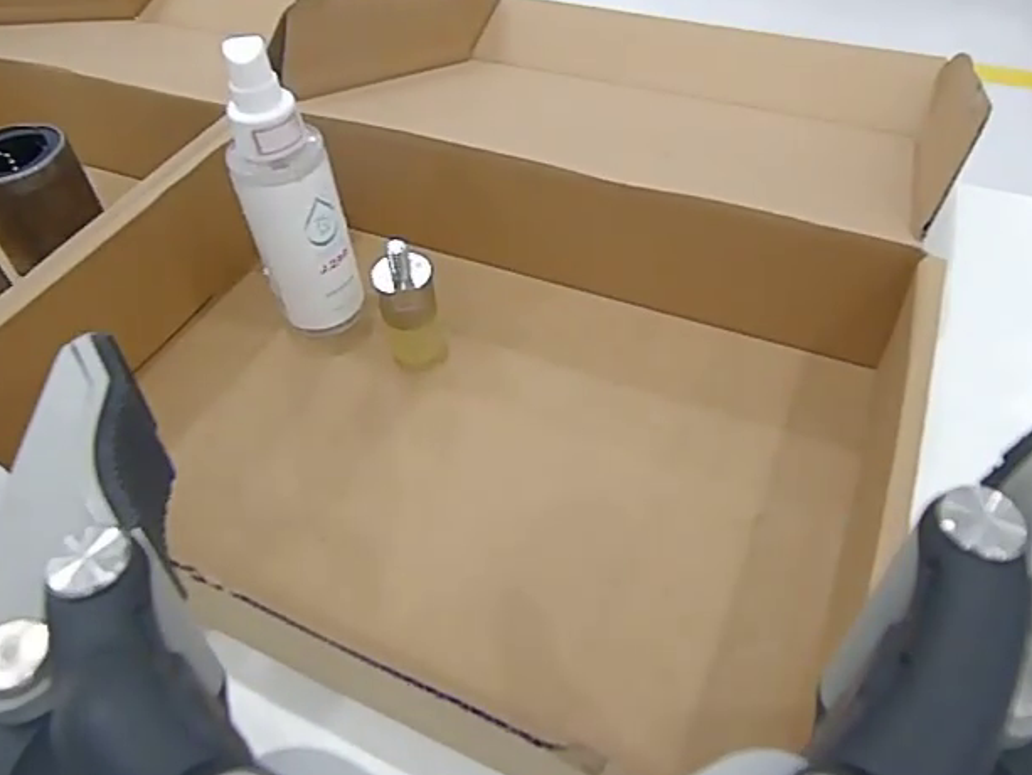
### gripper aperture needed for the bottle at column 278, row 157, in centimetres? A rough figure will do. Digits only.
4

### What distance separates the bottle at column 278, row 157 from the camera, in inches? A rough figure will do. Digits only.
13

